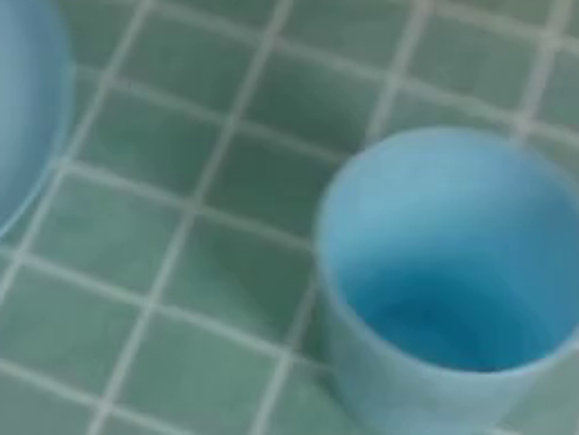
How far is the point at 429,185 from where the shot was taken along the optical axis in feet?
1.376

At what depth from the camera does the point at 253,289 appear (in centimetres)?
47.5

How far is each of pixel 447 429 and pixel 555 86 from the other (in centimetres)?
16.8

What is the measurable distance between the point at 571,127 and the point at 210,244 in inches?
5.75

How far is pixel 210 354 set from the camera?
45.9 centimetres

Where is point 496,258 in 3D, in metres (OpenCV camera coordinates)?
(0.064, 0.013, 0.432)

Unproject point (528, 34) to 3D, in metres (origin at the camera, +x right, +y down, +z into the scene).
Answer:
(0.092, -0.070, 0.550)

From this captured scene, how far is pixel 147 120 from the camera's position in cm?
50.9

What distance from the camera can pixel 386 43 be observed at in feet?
1.773

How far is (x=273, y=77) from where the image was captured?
0.526 metres

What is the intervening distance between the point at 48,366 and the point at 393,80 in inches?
6.97

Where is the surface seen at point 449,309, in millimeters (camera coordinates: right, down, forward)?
(53, 31, 457)

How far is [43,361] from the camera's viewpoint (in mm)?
452

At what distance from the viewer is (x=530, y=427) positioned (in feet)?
1.501

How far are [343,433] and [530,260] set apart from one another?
3.32 inches

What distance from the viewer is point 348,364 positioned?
0.405m
